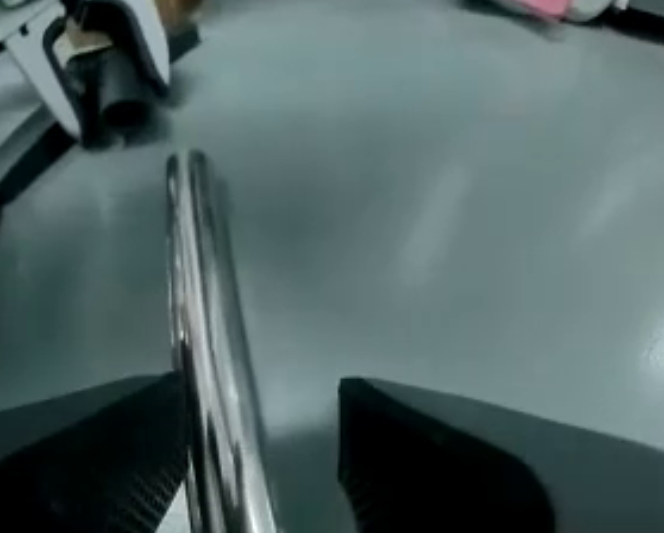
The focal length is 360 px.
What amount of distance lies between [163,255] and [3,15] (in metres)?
0.205

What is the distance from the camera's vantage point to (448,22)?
15.54 inches

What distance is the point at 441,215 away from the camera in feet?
0.761

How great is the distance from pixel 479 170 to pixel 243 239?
0.584 feet

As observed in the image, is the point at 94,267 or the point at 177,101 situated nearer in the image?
the point at 94,267

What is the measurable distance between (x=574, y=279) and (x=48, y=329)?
0.317 metres

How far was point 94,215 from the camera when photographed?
20.8 cm

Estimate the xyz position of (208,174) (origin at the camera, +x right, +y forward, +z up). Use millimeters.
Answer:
(-81, 221, 59)

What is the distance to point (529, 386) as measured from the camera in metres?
0.181

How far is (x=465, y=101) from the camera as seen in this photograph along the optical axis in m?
0.302

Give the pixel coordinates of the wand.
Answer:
[205, 372]

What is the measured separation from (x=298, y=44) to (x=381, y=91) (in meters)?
0.120

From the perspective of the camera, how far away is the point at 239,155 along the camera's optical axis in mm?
245

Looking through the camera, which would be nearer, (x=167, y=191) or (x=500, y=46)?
(x=167, y=191)

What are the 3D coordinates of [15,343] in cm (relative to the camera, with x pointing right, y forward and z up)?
(-17.7, 16.0, -5.3)

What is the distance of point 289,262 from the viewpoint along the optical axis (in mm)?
205

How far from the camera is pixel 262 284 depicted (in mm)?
197
